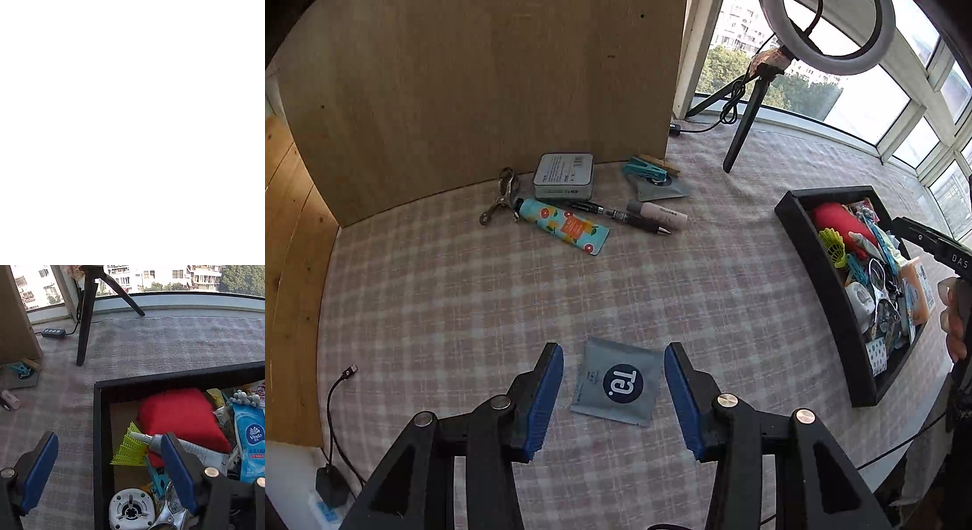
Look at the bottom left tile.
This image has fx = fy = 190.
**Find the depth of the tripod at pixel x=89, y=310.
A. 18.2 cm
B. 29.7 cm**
B.

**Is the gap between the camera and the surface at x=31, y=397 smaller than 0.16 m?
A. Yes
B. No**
B.

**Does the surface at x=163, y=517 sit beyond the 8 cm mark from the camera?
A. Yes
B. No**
A.

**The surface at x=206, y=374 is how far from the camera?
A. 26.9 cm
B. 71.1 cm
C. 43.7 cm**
A.

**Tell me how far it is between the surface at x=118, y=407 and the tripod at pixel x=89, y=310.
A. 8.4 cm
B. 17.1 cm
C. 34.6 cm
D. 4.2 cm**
B.

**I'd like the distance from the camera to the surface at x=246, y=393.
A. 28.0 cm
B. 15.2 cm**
A.

